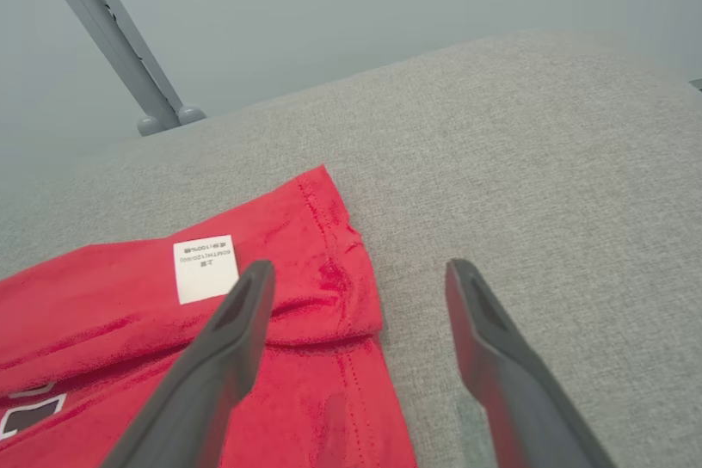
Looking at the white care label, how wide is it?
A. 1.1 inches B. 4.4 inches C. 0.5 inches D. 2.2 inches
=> A
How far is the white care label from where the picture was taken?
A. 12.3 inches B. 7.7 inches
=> B
